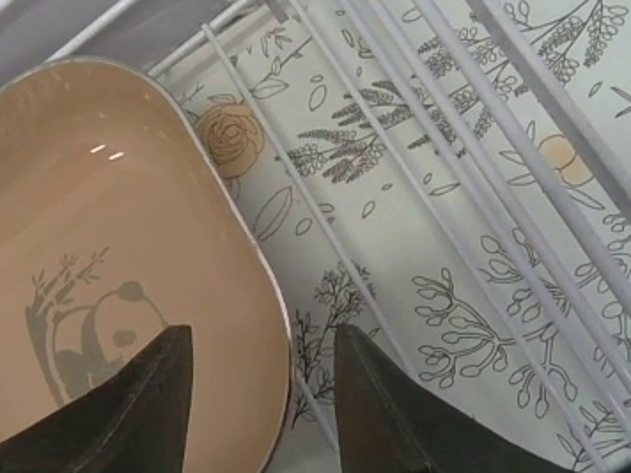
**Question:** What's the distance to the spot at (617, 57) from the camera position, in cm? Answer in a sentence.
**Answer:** The image puts the spot at (617, 57) at a depth of 20.6 centimeters.

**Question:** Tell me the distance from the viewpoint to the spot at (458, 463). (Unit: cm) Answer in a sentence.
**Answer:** The estimated depth of the spot at (458, 463) from the camera is 7.9 centimeters.

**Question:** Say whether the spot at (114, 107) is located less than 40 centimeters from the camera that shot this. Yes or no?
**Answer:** Yes.

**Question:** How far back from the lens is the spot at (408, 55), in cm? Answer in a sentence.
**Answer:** The spot at (408, 55) is at a depth of 21.8 centimeters.

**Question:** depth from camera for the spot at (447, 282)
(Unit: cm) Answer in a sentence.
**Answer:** The distance from the camera to the spot at (447, 282) is 21.1 centimeters.

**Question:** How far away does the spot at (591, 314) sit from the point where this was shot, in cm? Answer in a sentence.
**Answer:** The distance from the camera to the spot at (591, 314) is 19.8 centimeters.

